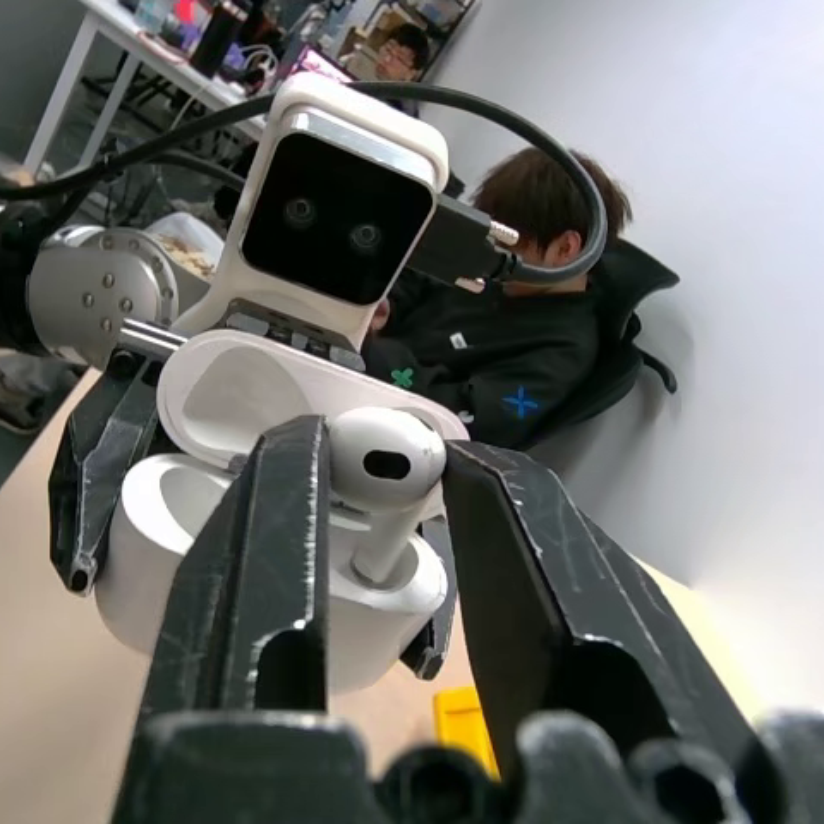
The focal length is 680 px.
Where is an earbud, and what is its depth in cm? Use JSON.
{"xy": [383, 466], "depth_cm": 9.8}
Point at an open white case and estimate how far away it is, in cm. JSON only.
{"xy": [148, 572], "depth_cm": 9.5}
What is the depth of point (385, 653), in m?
0.111
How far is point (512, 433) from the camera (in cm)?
108.7
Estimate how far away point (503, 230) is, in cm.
18.1
